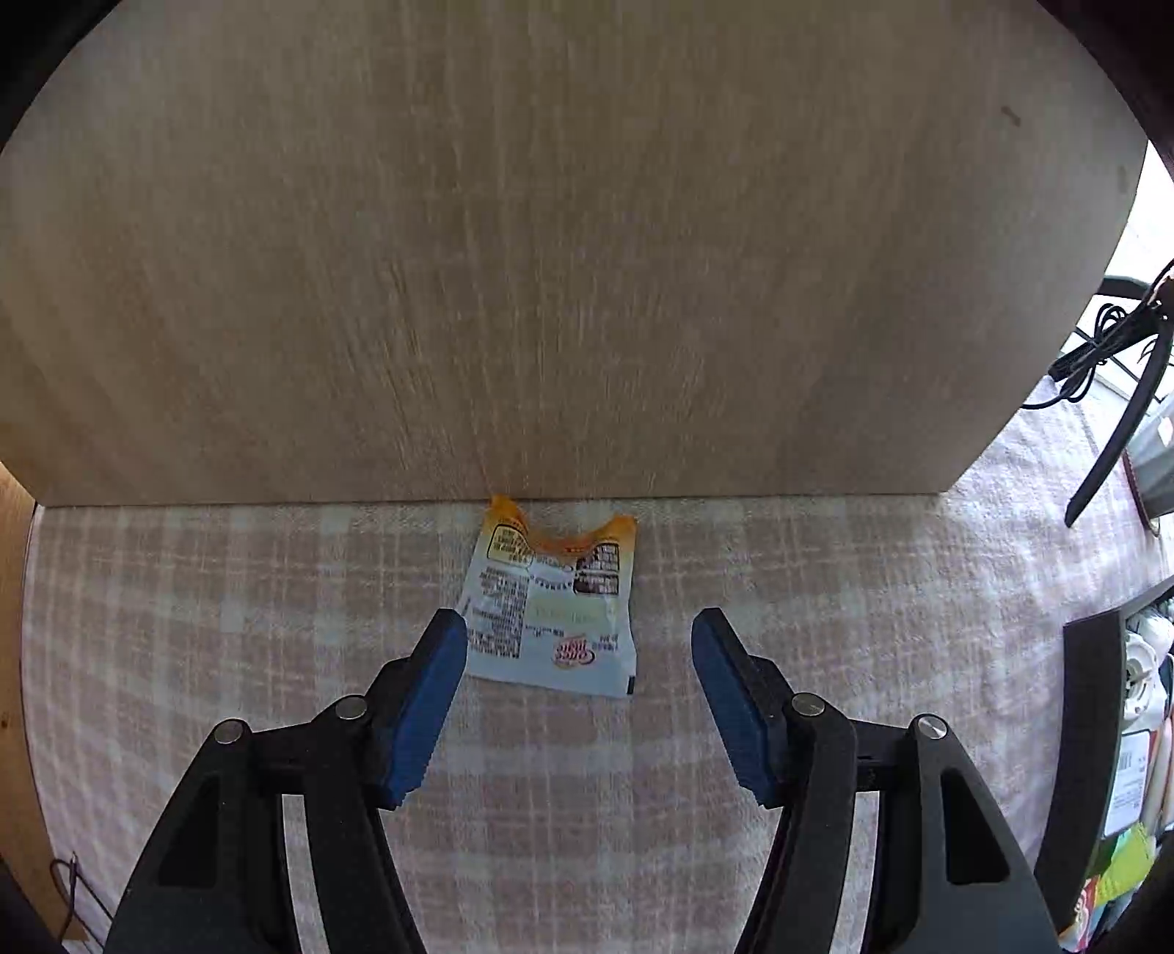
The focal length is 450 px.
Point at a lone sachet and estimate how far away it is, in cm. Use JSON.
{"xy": [555, 610], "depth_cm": 13.7}
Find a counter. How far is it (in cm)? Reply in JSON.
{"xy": [221, 588], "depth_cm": 13.0}
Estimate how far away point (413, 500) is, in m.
0.15
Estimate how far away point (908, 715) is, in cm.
12.5
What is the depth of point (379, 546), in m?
0.14
